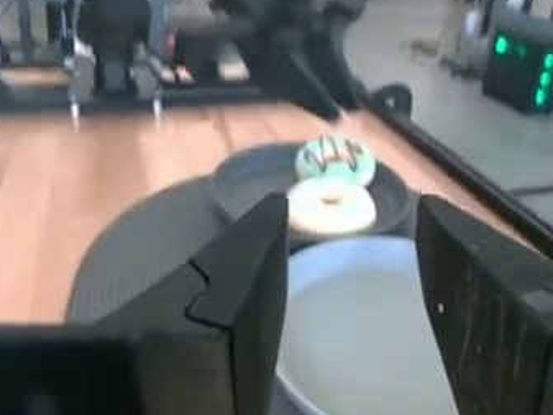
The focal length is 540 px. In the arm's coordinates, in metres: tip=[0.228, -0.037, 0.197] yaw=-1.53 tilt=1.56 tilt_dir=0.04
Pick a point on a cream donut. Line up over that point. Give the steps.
Cream donut: pixel (330, 209)
Spot straight below the gripper: below the image
Offset right in the image ≈ 0.026 m
Offset up in the image ≈ 0.315 m
Image right, in the arm's axes = (cos(yaw), sin(yaw)) = (cos(-1.53), sin(-1.53)) = (0.041, -0.999)
Image up, in the arm's axes = (-sin(yaw), cos(yaw)) = (0.999, 0.041)
Move = offset right × image right + offset up × image up = 0.026 × (0.041, -0.999) + 0.315 × (0.999, 0.041) = (0.316, -0.013) m
New position = tip + move = (0.228, -0.037) + (0.316, -0.013) = (0.544, -0.050) m
Distance to move = √(0.316² + (-0.013)²) = 0.316 m
Lined up already (within 0.02 m)? 0.316 ≥ 0.02, so no
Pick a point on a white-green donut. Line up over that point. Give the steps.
White-green donut: pixel (330, 156)
Spot straight below the gripper: below the image
Offset right in the image ≈ 0.030 m
Offset up in the image ≈ 0.415 m
Image right, in the arm's axes = (cos(yaw), sin(yaw)) = (cos(-1.53), sin(-1.53)) = (0.041, -0.999)
Image up, in the arm's axes = (-sin(yaw), cos(yaw)) = (0.999, 0.041)
Move = offset right × image right + offset up × image up = 0.030 × (0.041, -0.999) + 0.415 × (0.999, 0.041) = (0.416, -0.013) m
New position = tip + move = (0.228, -0.037) + (0.416, -0.013) = (0.644, -0.050) m
Distance to move = √(0.416² + (-0.013)²) = 0.416 m
Lined up already (within 0.02 m)? 0.416 ≥ 0.02, so no
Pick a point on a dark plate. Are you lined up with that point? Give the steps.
Dark plate: pixel (389, 186)
Spot straight below the gripper: below the image
Offset right in the image ≈ 0.092 m
Offset up in the image ≈ 0.398 m
Image right, in the arm's axes = (cos(yaw), sin(yaw)) = (cos(-1.53), sin(-1.53)) = (0.041, -0.999)
Image up, in the arm's axes = (-sin(yaw), cos(yaw)) = (0.999, 0.041)
Move = offset right × image right + offset up × image up = 0.092 × (0.041, -0.999) + 0.398 × (0.999, 0.041) = (0.401, -0.076) m
New position = tip + move = (0.228, -0.037) + (0.401, -0.076) = (0.629, -0.113) m
Distance to move = √(0.401² + (-0.076)²) = 0.408 m
Lined up (within 0.02 m)? 0.408 ≥ 0.02, so no
